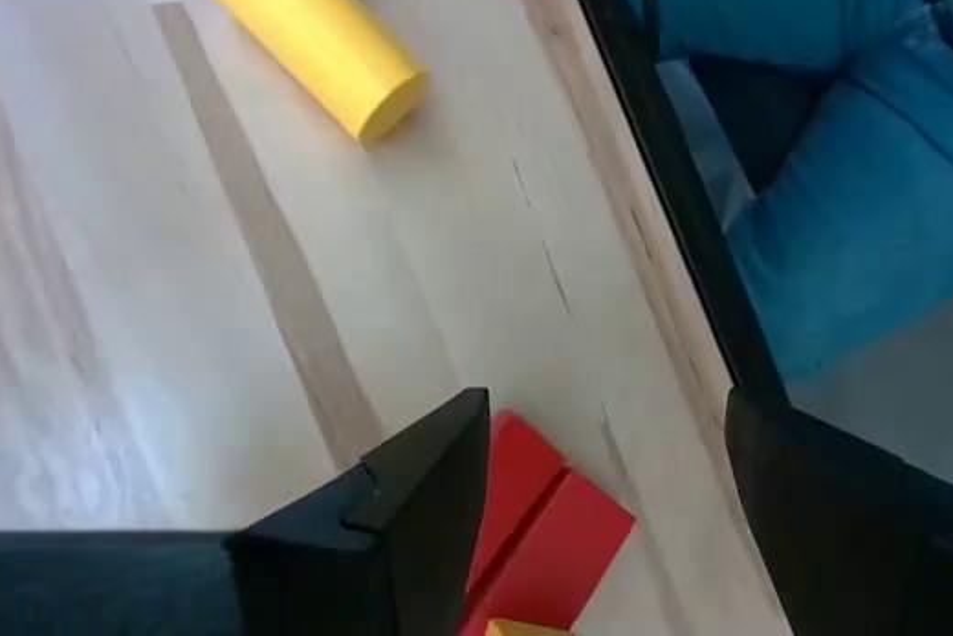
Input: Going sideways, which direction moves the gripper toward the red block at <545, 574>: right or left?
Output: left
Input: Please indicate whether the yellow block at <299, 11> is to the right or left of the gripper jaws in the image.
Output: left
Input: To head to the yellow block at <299, 11>, should the red block at <545, 574> move down or up in the image?
Output: up
